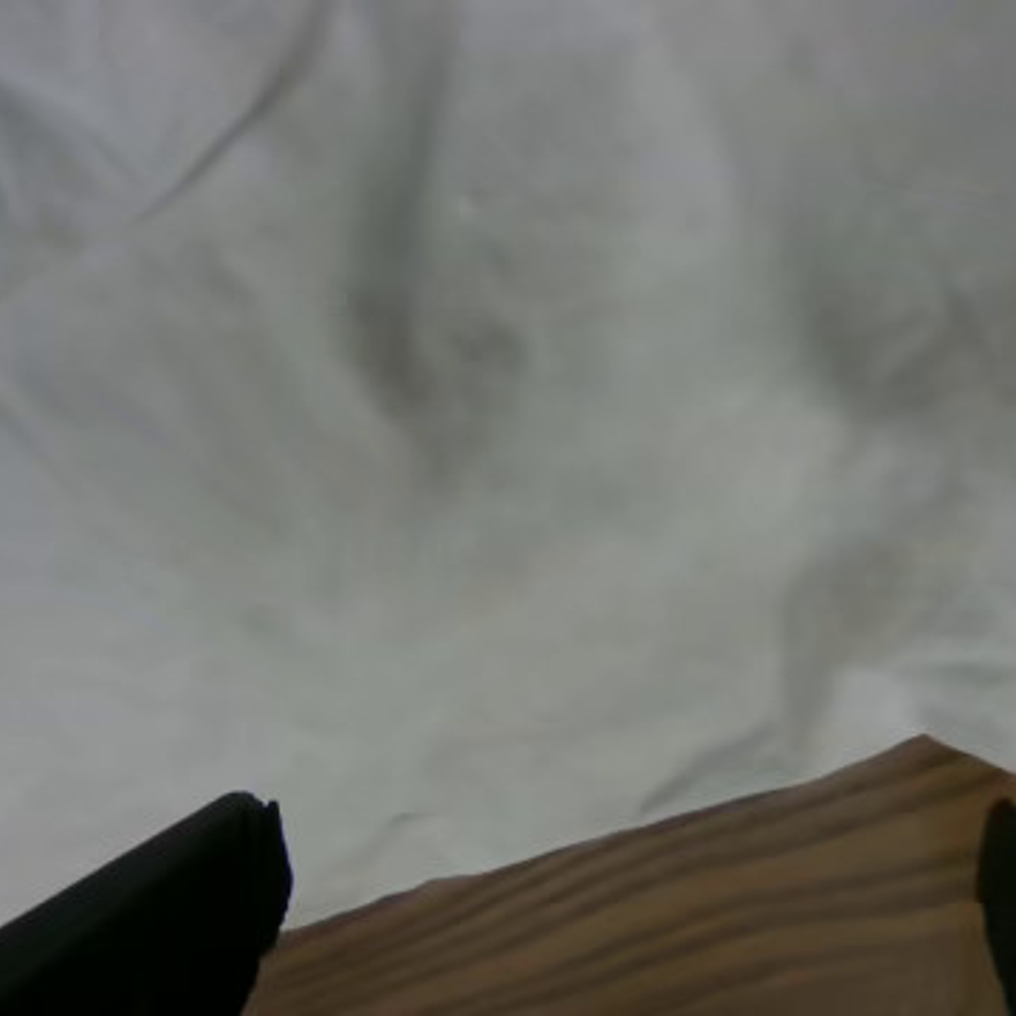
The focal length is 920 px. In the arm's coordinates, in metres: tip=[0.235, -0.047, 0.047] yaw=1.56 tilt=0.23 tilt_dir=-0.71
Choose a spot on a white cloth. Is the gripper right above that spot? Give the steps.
White cloth: pixel (492, 419)
Where the gripper would land: (691, 511)
Offset right in the picture: about -0.031 m
Offset up in the picture: about 0.014 m
Picture right, in the arm's axes = (cos(yaw), sin(yaw)) = (cos(1.56), sin(1.56)) = (0.011, 1.000)
Picture up, in the arm's axes = (-sin(yaw), cos(yaw)) = (-1.000, 0.011)
Move = offset right * picture right + offset up * picture up = -0.031 * (0.011, 1.000) + 0.014 * (-1.000, 0.011) = (-0.014, -0.031) m
New position = tip + move = (0.235, -0.047) + (-0.014, -0.031) = (0.221, -0.078) m
Distance to move = sqrt((-0.014)^2 + (-0.031)^2) = 0.034 m
Lined up (within 0.02 m)? 0.034 >= 0.02, so no
